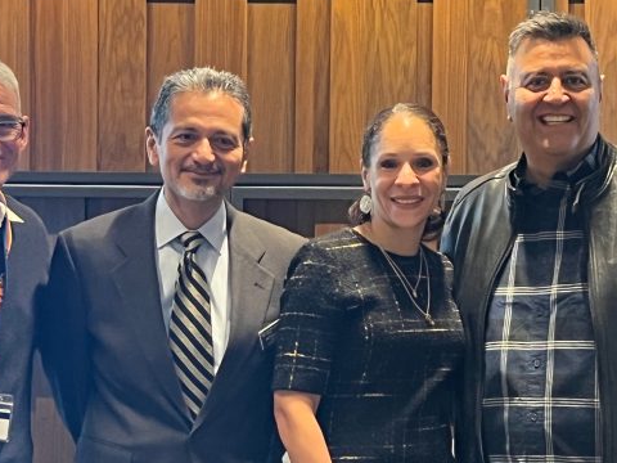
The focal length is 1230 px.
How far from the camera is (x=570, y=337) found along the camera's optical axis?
2.02m

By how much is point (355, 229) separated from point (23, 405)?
62 cm

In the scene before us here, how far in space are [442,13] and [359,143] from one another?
0.43m

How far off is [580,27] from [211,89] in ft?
2.04

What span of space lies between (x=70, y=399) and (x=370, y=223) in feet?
1.99

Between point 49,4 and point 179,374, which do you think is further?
point 49,4

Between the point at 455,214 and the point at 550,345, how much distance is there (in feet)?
1.13

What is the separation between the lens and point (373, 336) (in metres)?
1.96

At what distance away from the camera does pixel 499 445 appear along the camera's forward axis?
6.74ft

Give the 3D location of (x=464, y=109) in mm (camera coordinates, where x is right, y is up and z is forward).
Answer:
(433, 337, 3400)

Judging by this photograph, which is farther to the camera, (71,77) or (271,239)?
(71,77)

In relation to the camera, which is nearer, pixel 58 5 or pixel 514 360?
pixel 514 360

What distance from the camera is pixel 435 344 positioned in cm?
199

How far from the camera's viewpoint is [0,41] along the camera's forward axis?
3416 millimetres

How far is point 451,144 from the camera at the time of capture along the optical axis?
3403mm

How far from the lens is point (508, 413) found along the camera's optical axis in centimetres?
204

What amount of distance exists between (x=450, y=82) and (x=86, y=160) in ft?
3.41

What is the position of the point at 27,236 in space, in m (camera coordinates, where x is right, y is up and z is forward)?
(-0.48, -0.01, 2.08)

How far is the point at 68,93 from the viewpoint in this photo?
342cm

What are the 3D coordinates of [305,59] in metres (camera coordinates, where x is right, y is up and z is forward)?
(-0.01, 0.48, 3.44)

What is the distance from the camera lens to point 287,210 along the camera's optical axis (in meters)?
3.51
